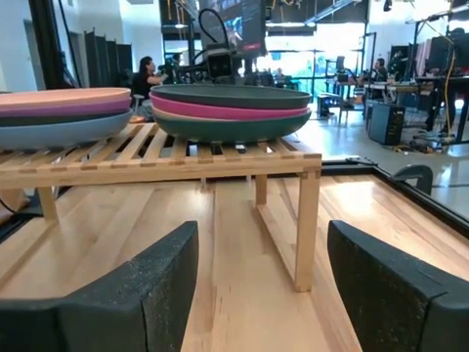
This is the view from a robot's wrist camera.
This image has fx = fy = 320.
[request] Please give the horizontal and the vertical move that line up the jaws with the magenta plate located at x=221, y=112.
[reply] The sideways and vertical offset from the gripper's axis to the magenta plate located at x=221, y=112 is 2.5 centimetres to the left and 0.6 centimetres up.
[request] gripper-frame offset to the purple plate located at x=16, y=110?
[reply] For the jaws to reach the purple plate located at x=16, y=110, they need to travel 21.7 centimetres to the left, 1.1 centimetres up and 20.2 centimetres forward.
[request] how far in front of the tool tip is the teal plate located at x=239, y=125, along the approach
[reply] Ignoring sideways offset, the teal plate located at x=239, y=125 is ahead of the fingertips along the approach axis by 21.6 centimetres.
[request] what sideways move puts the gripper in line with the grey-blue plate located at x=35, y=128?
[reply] The off-center distance of the grey-blue plate located at x=35, y=128 from the gripper centerline is 20.6 centimetres to the left.
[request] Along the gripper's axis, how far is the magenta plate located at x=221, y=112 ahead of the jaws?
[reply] Projected onto the approach axis, the distance from the fingertips to the magenta plate located at x=221, y=112 comes to 21.3 centimetres.
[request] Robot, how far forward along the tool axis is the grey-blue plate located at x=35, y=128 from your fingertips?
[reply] Along the gripper's pointing direction, the grey-blue plate located at x=35, y=128 lies ahead of the fingertips by 20.7 centimetres.
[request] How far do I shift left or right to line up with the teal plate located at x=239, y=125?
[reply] The left/right displacement of the teal plate located at x=239, y=125 relative to the tool tip is 0.7 centimetres to the left.
